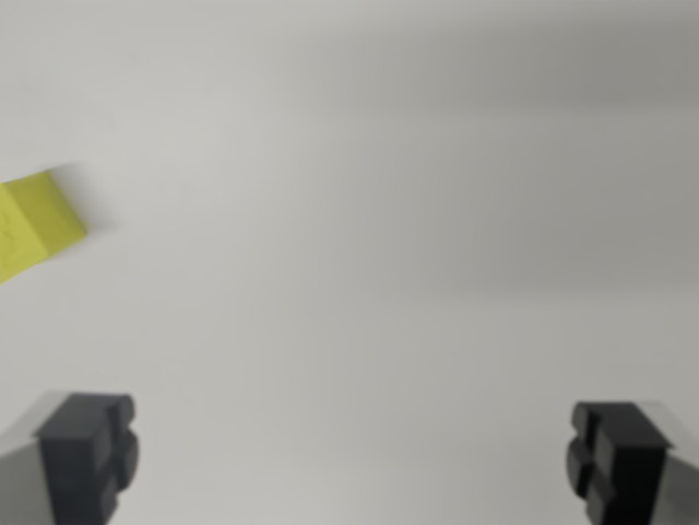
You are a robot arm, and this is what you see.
Do you see a yellow cube anywhere? Reply YES or NO. Answer: YES
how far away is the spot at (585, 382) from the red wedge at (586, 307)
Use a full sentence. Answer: I can't see the red wedge here.
